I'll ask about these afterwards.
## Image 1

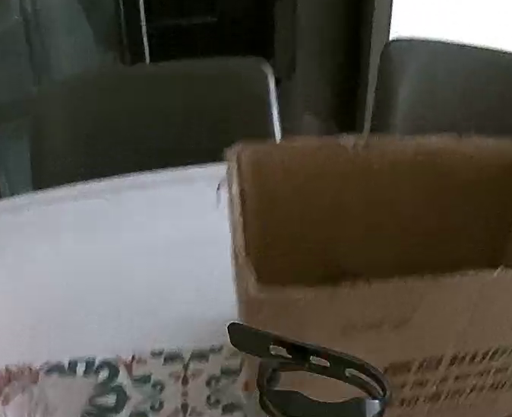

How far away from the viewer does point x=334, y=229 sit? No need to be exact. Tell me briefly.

Point x=334, y=229 appears at a camera distance of 34 centimetres.

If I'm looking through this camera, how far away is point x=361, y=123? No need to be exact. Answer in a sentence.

From the viewpoint of this photo, point x=361, y=123 is 151 centimetres away.

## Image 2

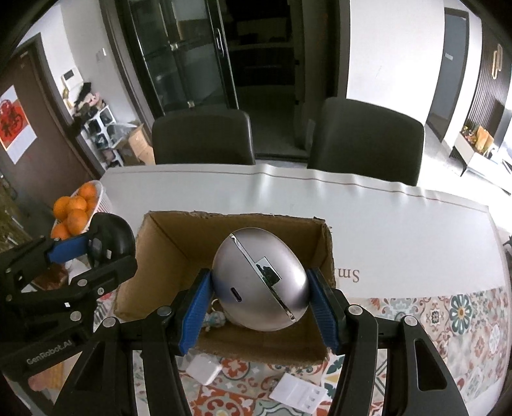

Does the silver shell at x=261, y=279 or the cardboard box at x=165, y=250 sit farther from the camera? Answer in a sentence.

Ranking the silver shell at x=261, y=279 and the cardboard box at x=165, y=250 by depth, the farther comes out as the cardboard box.

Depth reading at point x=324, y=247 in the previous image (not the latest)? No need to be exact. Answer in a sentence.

Along the camera's viewing axis, point x=324, y=247 in the previous image (not the latest) is 35 centimetres out.

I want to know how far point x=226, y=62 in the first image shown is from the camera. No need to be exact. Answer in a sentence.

Point x=226, y=62 in the first image shown sits 62 centimetres from the camera.

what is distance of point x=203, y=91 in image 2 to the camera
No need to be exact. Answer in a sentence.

By my estimate, point x=203, y=91 in image 2 is 125 centimetres from the camera.

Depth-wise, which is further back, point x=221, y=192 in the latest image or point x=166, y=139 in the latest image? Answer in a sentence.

Checking point x=221, y=192 in the latest image against point x=166, y=139 in the latest image, the farther from the camera turns out to be point x=166, y=139 in the latest image.

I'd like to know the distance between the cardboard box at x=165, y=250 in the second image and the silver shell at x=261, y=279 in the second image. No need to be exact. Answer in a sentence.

The cardboard box at x=165, y=250 in the second image and the silver shell at x=261, y=279 in the second image sit about 24 centimetres from each other.

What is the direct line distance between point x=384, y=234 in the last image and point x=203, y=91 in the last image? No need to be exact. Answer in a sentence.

Point x=384, y=234 in the last image and point x=203, y=91 in the last image are 144 centimetres apart.

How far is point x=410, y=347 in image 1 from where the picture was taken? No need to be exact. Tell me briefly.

The camera depth at point x=410, y=347 in image 1 is 21 centimetres.

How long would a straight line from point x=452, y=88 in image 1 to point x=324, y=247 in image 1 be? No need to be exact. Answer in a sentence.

Between point x=452, y=88 in image 1 and point x=324, y=247 in image 1, the distance is 54 centimetres.

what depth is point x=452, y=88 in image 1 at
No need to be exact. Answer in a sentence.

The z-distance from the camera to point x=452, y=88 in image 1 is 74 centimetres.

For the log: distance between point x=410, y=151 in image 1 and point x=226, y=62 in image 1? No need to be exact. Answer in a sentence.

The distance from point x=410, y=151 in image 1 to point x=226, y=62 in image 1 is 38 centimetres.

